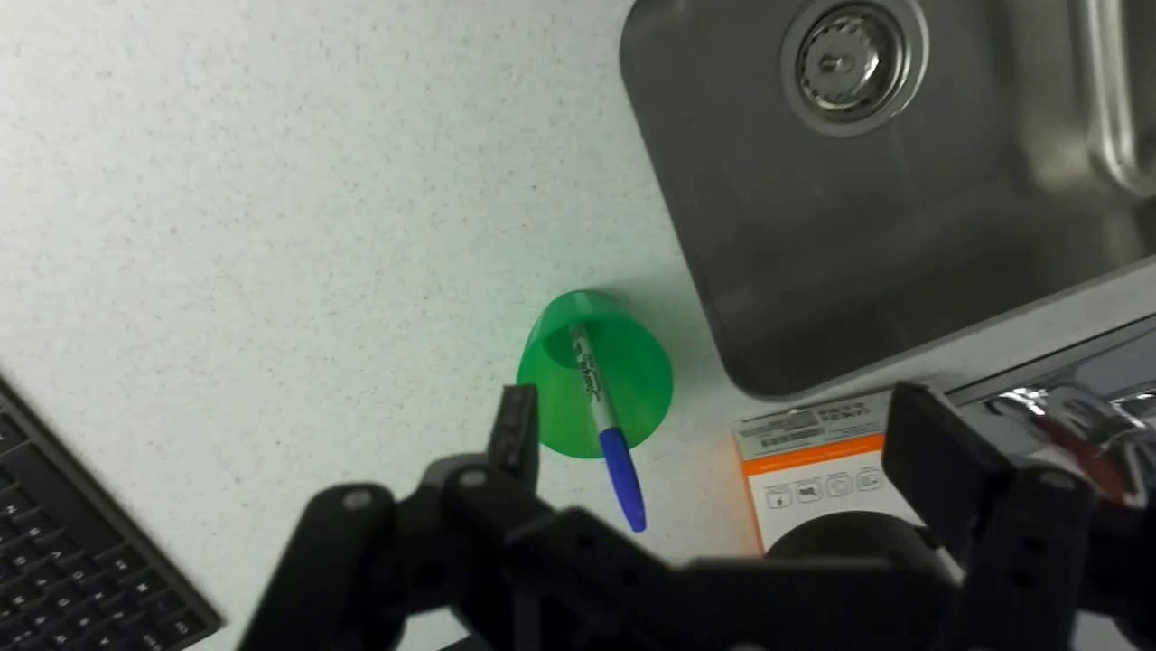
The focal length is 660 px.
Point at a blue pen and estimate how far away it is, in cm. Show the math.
Position in the image: (616, 450)
Edges: (576, 326), (641, 531)
Span in pixels = sqrt((641 - 576)**2 + (531 - 326)**2) = 215 px
True span ~ 9.9 cm
Distance = focal length * true span / span in pixels = 660 * 9.9 / 215 = 30.4 cm
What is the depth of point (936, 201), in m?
0.387
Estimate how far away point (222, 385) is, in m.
0.391
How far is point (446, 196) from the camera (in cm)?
36.2
